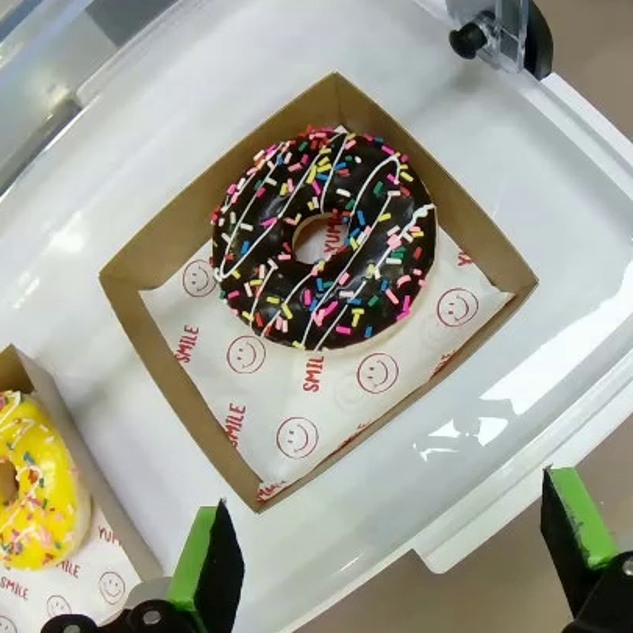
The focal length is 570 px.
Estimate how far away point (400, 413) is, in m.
0.239
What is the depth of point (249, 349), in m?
0.254
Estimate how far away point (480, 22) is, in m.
0.210
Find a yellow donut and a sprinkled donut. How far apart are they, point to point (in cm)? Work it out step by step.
Yellow donut: pixel (24, 499), depth ≈ 22.6 cm
Sprinkled donut: pixel (336, 302), depth ≈ 21.1 cm
Offset across the image ≈ 17.7 cm
Depth offset = 22.6 - 21.1 = 1.5 cm
Distance = sqrt(offset across the image^2 + depth offset^2) = sqrt(17.7^2 + 1.5^2) = 17.8 cm
